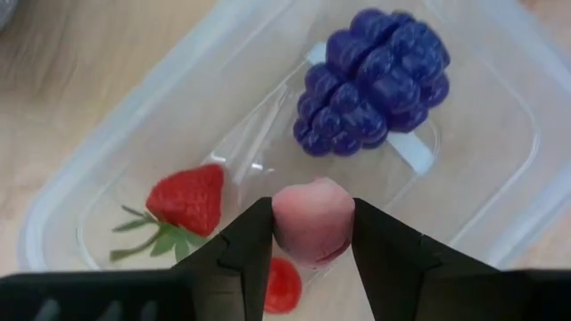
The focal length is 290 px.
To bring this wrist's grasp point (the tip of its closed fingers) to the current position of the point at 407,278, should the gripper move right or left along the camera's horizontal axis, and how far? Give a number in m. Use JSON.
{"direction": "right", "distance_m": 0.017}

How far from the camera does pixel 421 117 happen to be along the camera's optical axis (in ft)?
0.34

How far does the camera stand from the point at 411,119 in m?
0.10

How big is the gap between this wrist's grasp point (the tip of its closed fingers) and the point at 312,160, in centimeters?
4.0

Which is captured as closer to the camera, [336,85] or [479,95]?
[336,85]

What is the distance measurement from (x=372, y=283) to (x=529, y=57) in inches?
5.68

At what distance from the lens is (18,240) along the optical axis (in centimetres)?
14.4

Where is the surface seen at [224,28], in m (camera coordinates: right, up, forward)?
(-0.031, 0.067, 0.143)

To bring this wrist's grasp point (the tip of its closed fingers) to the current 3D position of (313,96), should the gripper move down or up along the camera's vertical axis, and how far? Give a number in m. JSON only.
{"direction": "up", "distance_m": 0.045}

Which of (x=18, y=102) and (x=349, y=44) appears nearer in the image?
(x=349, y=44)

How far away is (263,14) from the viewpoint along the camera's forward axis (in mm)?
143

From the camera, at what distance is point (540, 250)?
14.5cm

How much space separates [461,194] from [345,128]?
0.08 meters

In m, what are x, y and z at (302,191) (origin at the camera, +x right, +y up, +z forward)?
(0.005, -0.009, 0.097)

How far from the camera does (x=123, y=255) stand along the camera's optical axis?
0.14 meters

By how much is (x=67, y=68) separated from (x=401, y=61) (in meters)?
0.16

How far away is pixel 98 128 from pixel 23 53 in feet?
0.17

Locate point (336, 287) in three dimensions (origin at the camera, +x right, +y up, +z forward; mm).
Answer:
(25, -63, 145)

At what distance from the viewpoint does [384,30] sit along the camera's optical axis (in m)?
0.10

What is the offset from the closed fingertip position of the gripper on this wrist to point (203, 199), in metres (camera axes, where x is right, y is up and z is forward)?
(-0.044, 0.004, 0.008)

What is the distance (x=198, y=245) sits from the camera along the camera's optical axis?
11.6 centimetres

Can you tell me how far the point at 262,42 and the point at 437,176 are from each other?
0.11 meters

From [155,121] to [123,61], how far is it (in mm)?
34

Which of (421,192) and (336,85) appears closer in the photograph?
(336,85)

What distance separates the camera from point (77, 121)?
0.469 ft
